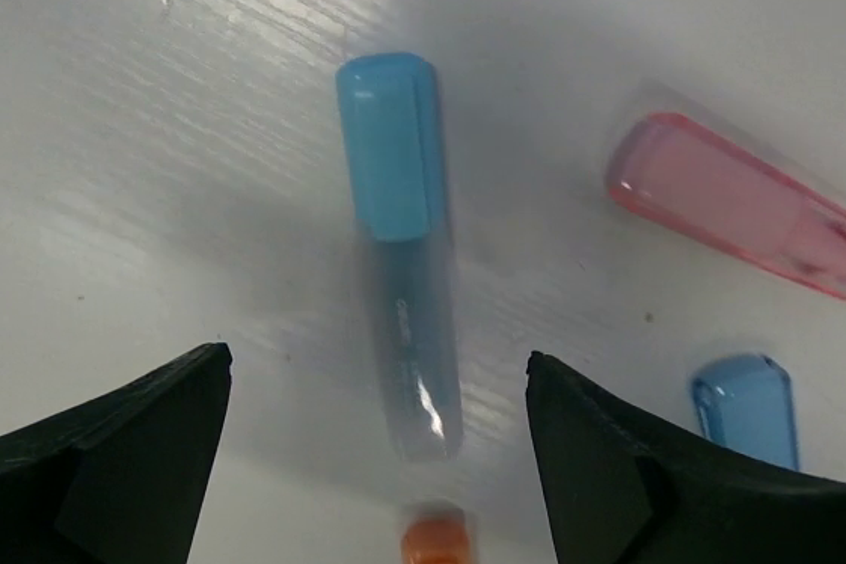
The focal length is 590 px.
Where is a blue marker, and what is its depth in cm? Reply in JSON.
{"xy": [386, 91], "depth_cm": 14.3}
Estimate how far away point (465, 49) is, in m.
0.15
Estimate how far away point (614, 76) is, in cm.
15.6
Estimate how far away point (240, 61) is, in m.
0.15
